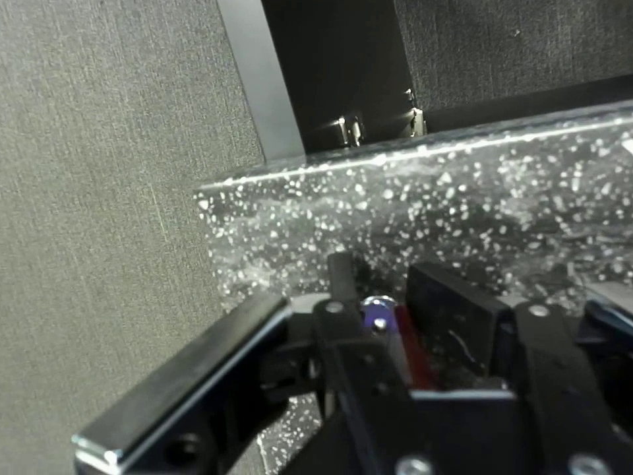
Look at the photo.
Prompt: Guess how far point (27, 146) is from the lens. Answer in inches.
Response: 48.6 inches from the camera.

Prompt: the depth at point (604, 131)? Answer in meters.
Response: Approximately 0.147 meters.

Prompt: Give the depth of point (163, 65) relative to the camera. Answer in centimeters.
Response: Estimated at 107.7 centimeters.

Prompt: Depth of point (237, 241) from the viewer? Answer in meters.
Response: Around 0.189 meters.

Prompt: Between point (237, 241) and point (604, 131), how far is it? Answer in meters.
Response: It's about 0.129 meters.

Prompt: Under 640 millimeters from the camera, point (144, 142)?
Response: No.

